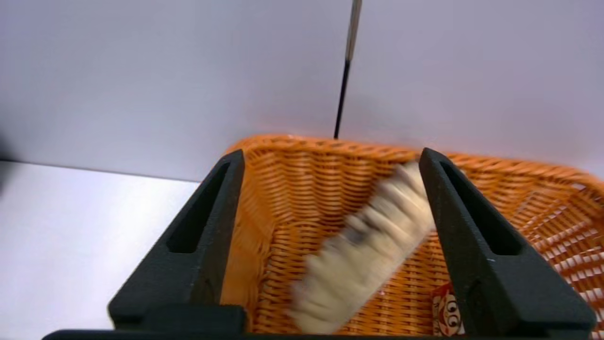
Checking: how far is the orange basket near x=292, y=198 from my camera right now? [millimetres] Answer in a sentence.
The depth at the orange basket near x=292, y=198 is 324 mm.
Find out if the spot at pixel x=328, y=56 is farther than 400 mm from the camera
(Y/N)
N.
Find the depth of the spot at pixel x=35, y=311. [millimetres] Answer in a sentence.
From where the picture was taken, the spot at pixel x=35, y=311 is about 263 mm away.
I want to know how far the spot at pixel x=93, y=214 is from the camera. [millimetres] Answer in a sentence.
In camera coordinates, the spot at pixel x=93, y=214 has a depth of 333 mm.
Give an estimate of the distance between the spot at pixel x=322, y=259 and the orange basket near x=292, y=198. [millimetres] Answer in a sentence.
The straight-line distance between the spot at pixel x=322, y=259 and the orange basket near x=292, y=198 is 73 mm.
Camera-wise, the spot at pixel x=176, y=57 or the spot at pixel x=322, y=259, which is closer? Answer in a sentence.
Of the spot at pixel x=176, y=57 and the spot at pixel x=322, y=259, nearest the camera position is the spot at pixel x=176, y=57.
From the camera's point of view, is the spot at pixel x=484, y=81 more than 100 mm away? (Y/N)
Y.
